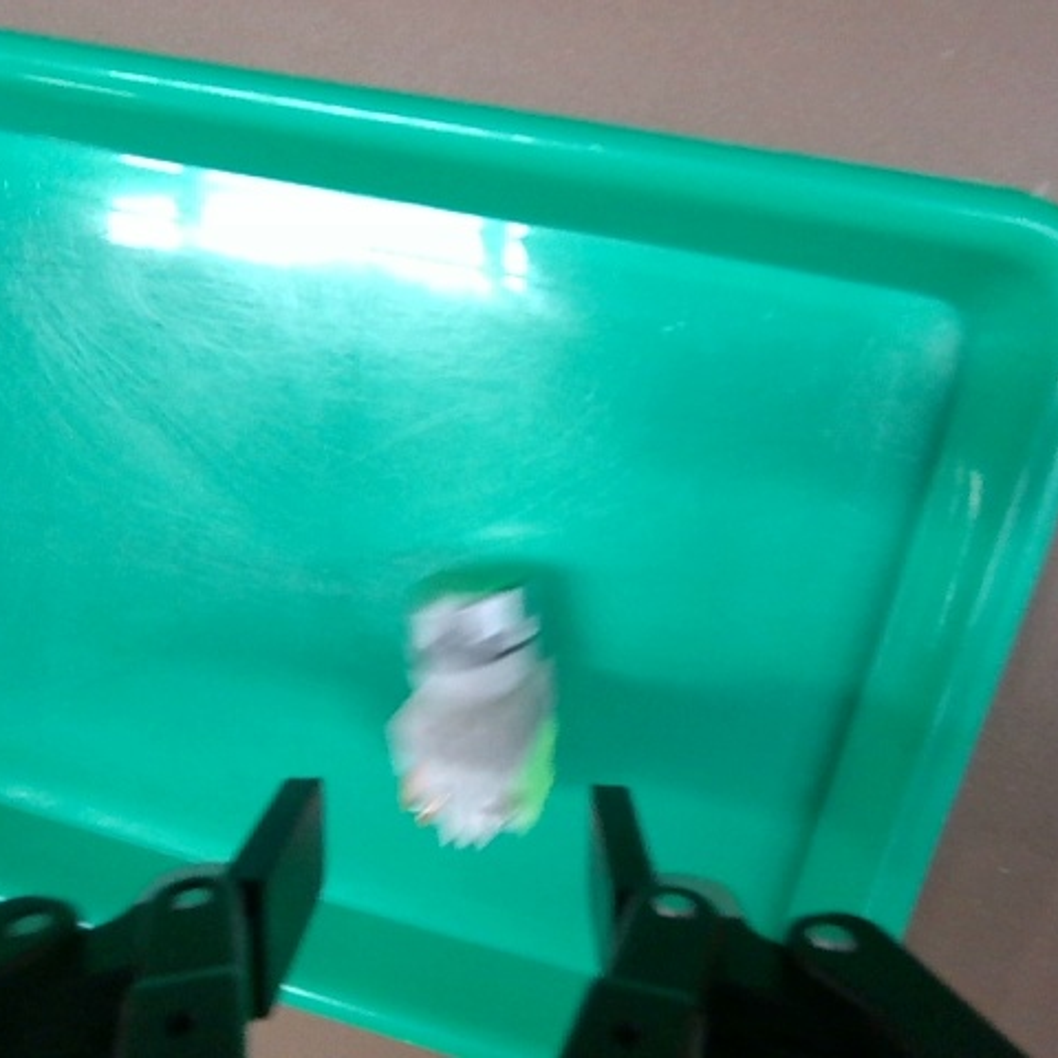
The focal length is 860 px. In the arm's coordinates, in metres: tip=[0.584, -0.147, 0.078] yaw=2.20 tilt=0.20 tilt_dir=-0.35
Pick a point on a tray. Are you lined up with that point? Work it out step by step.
Tray: at (60, 355)
Going straight down, the gripper lands at: (501, 743)
Offset right in the image: about -0.130 m
Offset up in the image: about 0.100 m
Image right, in the arm's axes = (cos(yaw), sin(yaw)) = (cos(2.20), sin(2.20)) = (-0.589, 0.808)
Image up, in the arm's axes = (-sin(yaw), cos(yaw)) = (-0.808, -0.589)
Move = offset right * image right + offset up * image up = -0.130 * (-0.589, 0.808) + 0.100 * (-0.808, -0.589) = (-0.004, -0.164) m
Target = tip + move = (0.584, -0.147) + (-0.004, -0.164) = (0.580, -0.311) m
Length of the move = sqrt((-0.004)^2 + (-0.164)^2) = 0.164 m
Lined up (within 0.02 m)? 0.164 >= 0.02, so no
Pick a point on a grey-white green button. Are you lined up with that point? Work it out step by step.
Grey-white green button: at (481, 719)
Going straight down, the gripper lands at: (501, 743)
Offset right in the image: about -0.006 m
Offset up in the image: about 0.006 m
Image right, in the arm's axes = (cos(yaw), sin(yaw)) = (cos(2.20), sin(2.20)) = (-0.589, 0.808)
Image up, in the arm's axes = (-sin(yaw), cos(yaw)) = (-0.808, -0.589)
Move = offset right * image right + offset up * image up = -0.006 * (-0.589, 0.808) + 0.006 * (-0.808, -0.589) = (-0.001, -0.008) m
Target = tip + move = (0.584, -0.147) + (-0.001, -0.008) = (0.583, -0.155) m
Length of the move = sqrt((-0.001)^2 + (-0.008)^2) = 0.008 m
Lined up (within 0.02 m)? 0.008 < 0.02, so yes
